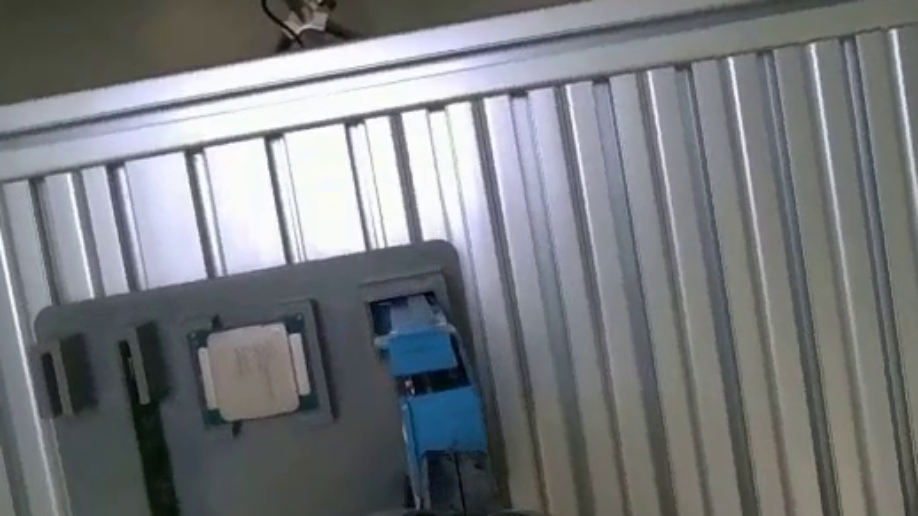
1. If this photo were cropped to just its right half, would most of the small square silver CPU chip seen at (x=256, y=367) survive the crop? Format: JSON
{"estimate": "no"}
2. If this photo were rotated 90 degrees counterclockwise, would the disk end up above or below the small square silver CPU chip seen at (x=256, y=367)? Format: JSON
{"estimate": "above"}
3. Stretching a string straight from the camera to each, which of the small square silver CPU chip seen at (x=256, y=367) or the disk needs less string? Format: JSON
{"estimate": "the disk"}
